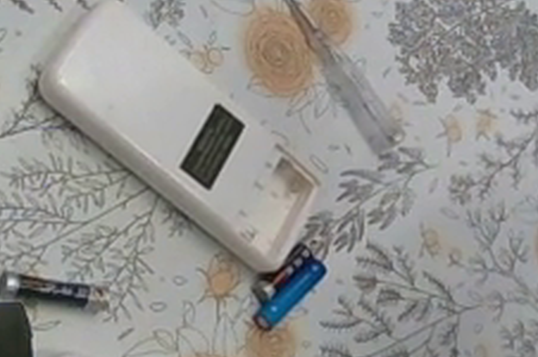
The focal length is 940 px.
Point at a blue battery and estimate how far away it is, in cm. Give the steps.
Position in the image: (272, 312)
Endpoints: (257, 326), (321, 262)
Span in pixels = √((321 − 257)² + (326 − 262)²) = 91 px
Real span ≈ 4.3 cm
Depth = focal length × real span ÷ span in pixels = 940 × 4.3 ÷ 91 = 44.4 cm
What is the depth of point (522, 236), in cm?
54.6
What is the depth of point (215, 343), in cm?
40.6
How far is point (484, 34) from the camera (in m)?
0.556
